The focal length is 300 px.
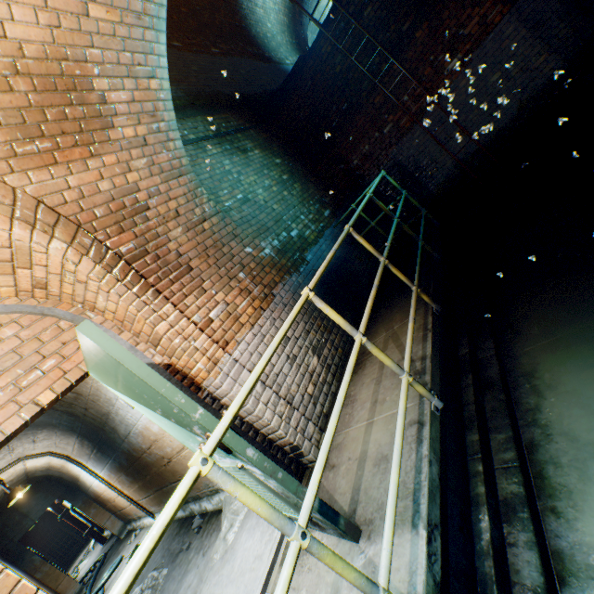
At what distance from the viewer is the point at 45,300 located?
2.52 metres

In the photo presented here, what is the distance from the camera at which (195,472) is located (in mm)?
1109

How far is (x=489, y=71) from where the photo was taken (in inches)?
216

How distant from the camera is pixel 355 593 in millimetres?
1647

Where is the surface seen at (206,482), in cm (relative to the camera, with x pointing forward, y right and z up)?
(396, -121, -247)

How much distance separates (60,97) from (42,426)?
4891 millimetres

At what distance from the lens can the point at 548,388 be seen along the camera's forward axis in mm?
2617

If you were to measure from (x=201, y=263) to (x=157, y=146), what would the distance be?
1.29 meters

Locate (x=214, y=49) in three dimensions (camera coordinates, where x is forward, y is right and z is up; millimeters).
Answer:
(7859, -2174, 6545)

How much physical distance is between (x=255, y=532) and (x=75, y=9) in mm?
4594

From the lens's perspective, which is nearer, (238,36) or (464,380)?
(464,380)

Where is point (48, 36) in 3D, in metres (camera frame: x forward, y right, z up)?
(2.06, -1.72, 1.81)

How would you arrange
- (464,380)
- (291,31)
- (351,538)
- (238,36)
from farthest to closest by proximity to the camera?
(291,31) > (238,36) > (464,380) > (351,538)

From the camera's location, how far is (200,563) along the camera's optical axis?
3395 millimetres

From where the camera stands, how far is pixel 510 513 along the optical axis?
209 centimetres

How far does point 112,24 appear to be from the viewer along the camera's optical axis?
7.88ft

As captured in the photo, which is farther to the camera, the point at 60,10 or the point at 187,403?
the point at 60,10

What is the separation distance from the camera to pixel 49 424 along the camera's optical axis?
15.6 ft

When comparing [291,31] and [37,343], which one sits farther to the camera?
[291,31]

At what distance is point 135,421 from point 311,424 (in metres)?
2.24

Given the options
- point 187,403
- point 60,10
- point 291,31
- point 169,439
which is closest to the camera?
point 187,403

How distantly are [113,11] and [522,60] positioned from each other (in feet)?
21.2

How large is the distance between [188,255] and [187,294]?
19.2 inches
